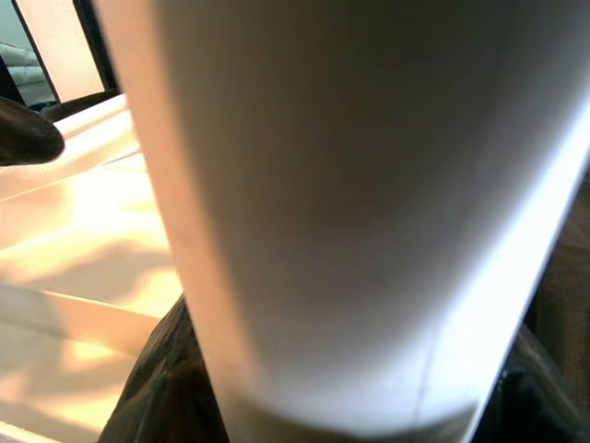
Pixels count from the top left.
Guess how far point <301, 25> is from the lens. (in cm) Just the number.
4.2
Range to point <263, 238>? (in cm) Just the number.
5.2
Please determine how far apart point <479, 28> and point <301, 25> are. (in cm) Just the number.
2.0
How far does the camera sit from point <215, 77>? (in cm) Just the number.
4.5
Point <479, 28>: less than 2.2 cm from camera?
Nope
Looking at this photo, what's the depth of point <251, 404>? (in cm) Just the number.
6.0
